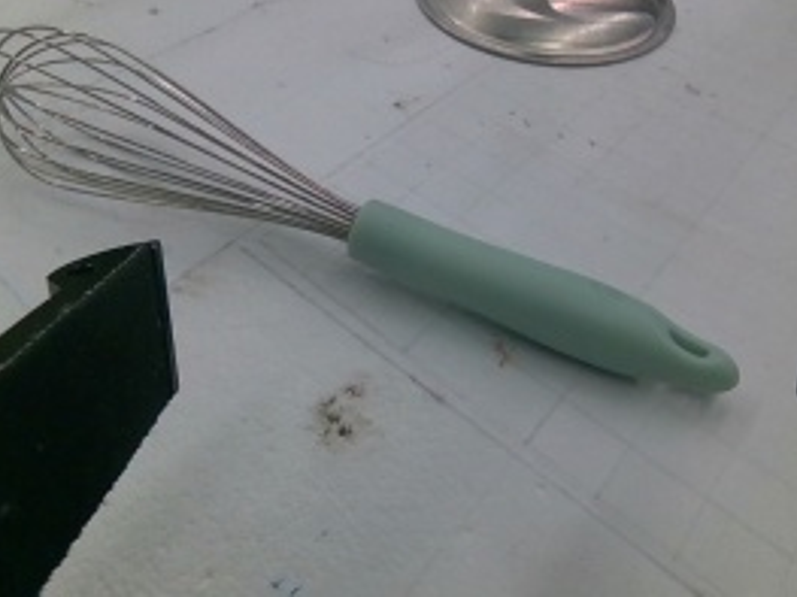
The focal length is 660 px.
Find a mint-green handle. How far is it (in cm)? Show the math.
Position in the image: (565, 310)
Edges: (355, 228), (738, 381)
Size in pixels = √((738 - 355)² + (381 - 228)²) = 412 px
Physical size ≈ 12.5 cm
Distance from the camera = focal length · physical size / size in pixels = 660 · 12.5 / 412 = 20.0 cm
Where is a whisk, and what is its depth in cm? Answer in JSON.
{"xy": [110, 134], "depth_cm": 27.5}
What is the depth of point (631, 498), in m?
0.178
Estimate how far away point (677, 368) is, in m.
0.192
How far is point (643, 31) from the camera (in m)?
0.356
